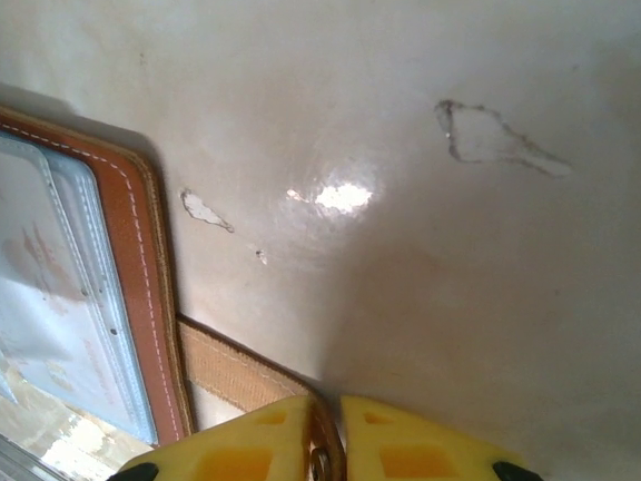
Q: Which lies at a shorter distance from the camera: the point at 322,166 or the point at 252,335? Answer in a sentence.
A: I'd say the point at 322,166.
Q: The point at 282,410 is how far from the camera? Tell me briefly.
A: 8.1 centimetres or so.
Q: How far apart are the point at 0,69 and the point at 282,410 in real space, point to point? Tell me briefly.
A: Best guess: 9.0 centimetres.
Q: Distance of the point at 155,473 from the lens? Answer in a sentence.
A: I'd estimate 6.1 centimetres.
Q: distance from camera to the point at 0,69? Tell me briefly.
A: Estimated at 9.1 centimetres.
